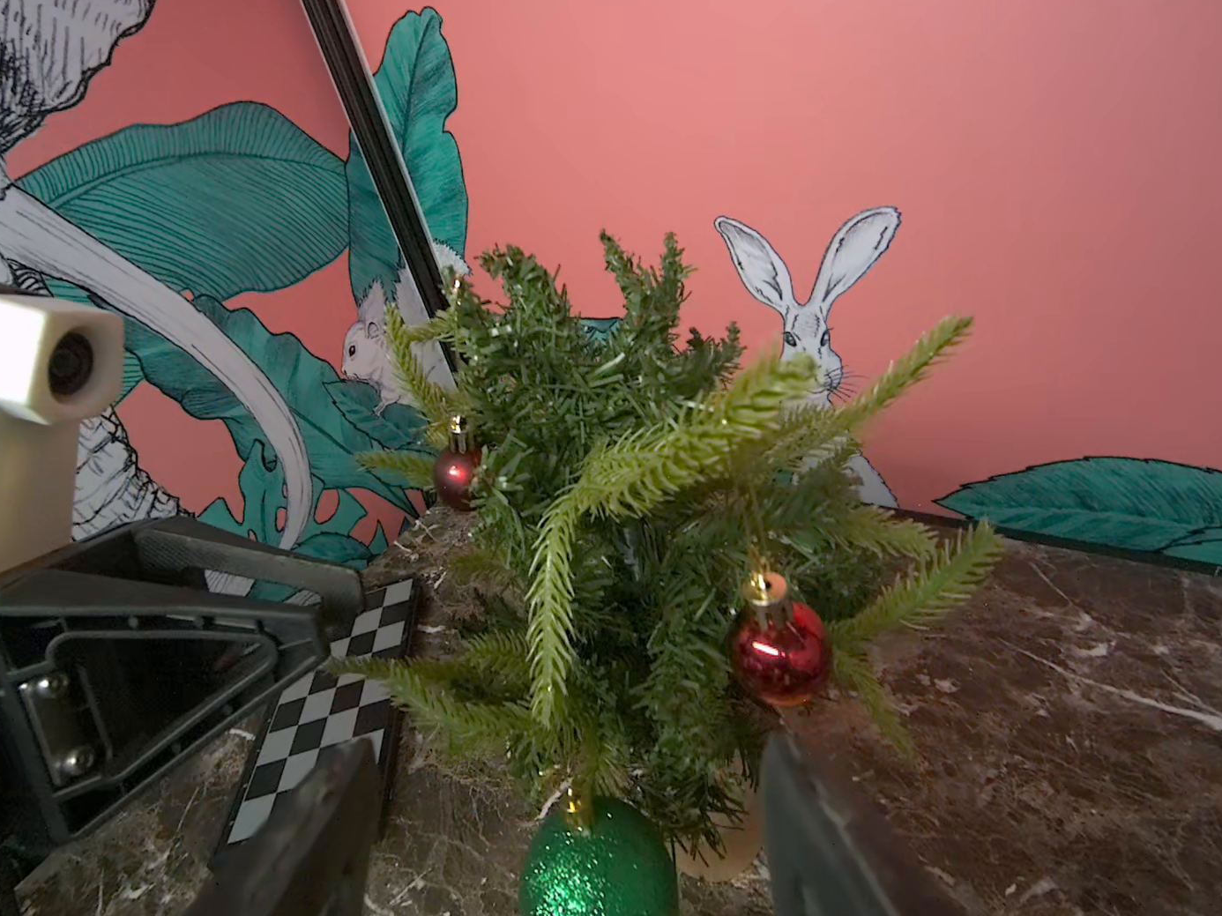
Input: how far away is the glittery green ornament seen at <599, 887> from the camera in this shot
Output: ~19.6 cm
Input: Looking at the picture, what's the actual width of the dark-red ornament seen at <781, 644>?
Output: ~2.5 cm
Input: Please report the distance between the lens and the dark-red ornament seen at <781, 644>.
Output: ~15.6 cm
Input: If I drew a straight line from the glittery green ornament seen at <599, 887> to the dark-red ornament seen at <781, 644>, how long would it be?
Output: ~10.7 cm
